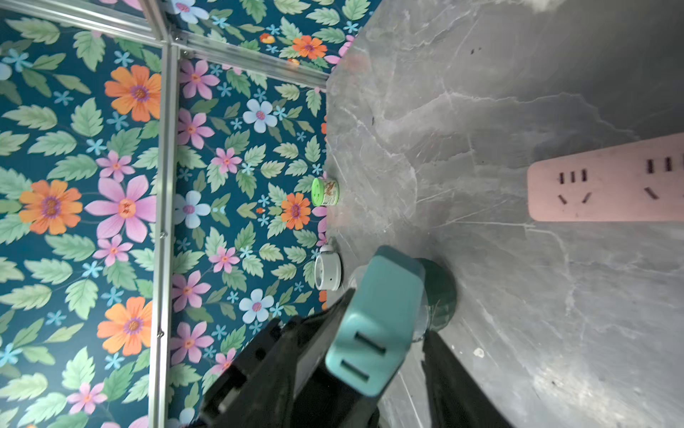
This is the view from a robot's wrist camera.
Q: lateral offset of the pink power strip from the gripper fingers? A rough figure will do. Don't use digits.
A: right by sixteen centimetres
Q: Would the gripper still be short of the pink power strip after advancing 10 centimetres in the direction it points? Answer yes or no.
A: no
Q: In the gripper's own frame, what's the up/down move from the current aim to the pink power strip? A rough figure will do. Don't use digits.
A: up by four centimetres
